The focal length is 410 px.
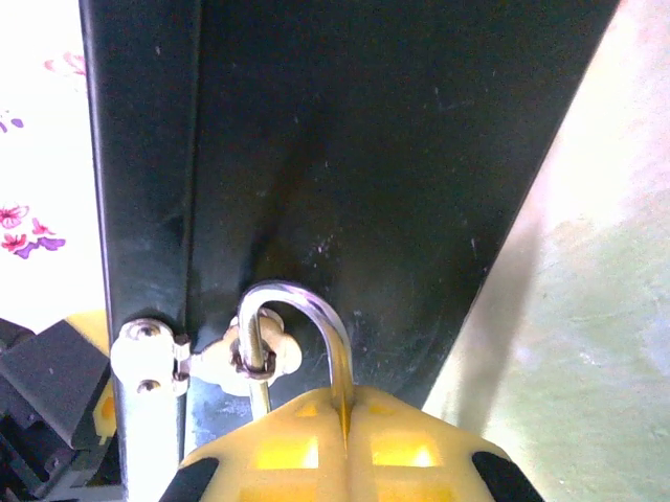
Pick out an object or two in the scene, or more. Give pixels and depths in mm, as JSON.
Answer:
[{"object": "padlock", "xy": [285, 290], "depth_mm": 82}, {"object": "clasp", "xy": [225, 357], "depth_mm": 97}]

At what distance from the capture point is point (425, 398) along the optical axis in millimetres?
127

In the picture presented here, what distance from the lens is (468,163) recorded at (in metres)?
0.082

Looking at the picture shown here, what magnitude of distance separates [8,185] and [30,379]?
0.731 meters

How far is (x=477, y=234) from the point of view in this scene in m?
0.093

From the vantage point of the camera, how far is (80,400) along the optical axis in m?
0.168

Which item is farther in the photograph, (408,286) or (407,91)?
(408,286)

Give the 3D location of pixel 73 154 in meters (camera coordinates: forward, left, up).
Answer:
(0.750, 0.491, 0.181)

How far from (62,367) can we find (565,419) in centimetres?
19.3

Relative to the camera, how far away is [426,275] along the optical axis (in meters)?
0.097

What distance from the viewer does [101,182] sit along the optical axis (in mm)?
68

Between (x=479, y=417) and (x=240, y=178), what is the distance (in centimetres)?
8.2

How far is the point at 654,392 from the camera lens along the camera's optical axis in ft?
0.211

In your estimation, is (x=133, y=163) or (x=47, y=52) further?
(x=47, y=52)

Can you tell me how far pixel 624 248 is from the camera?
0.070 metres

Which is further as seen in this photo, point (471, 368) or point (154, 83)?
point (471, 368)

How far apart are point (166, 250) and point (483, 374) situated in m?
0.080

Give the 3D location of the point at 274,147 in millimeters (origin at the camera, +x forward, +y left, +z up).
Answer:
(73, 11, 19)
